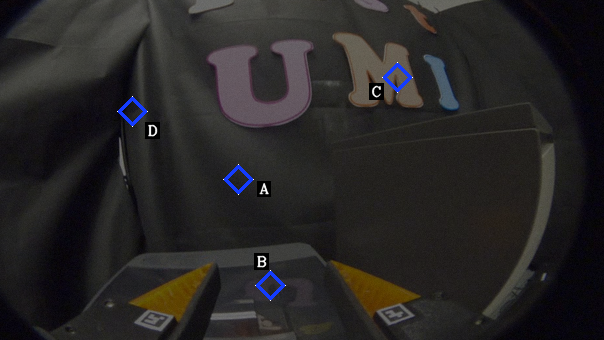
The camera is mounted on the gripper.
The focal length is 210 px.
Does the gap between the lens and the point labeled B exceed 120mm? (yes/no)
Yes
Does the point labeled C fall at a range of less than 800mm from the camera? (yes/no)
Yes
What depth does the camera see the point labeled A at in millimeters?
556mm
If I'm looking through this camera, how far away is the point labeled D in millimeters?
403mm
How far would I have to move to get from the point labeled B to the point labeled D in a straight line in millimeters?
556mm
